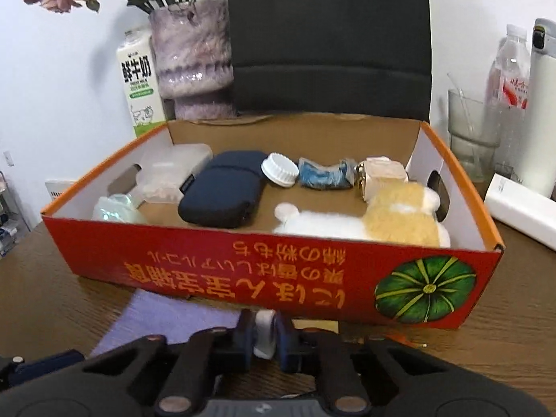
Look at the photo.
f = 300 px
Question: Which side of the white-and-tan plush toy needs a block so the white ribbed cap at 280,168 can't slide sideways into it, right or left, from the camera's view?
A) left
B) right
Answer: A)

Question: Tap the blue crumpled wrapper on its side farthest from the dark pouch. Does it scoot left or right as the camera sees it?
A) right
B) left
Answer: B)

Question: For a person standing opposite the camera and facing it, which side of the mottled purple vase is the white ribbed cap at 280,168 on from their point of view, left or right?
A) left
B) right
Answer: A)

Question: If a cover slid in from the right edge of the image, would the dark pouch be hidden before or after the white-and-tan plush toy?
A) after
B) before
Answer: A)

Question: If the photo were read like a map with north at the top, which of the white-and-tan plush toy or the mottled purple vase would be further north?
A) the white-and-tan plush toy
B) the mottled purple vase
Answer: B)

